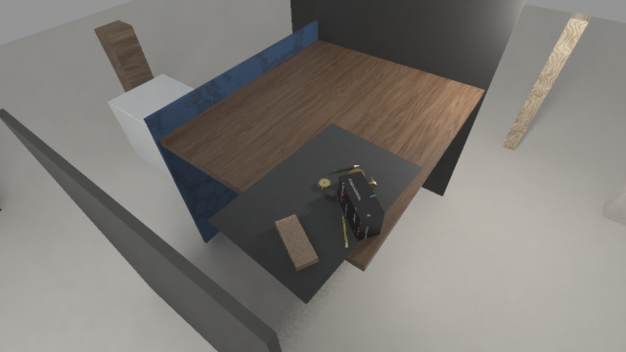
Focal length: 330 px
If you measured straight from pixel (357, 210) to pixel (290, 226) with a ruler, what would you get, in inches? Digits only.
8.1

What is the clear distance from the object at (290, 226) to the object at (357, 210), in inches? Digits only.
5.1

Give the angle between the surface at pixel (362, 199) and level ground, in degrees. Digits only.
0

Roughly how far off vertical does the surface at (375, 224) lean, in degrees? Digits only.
0

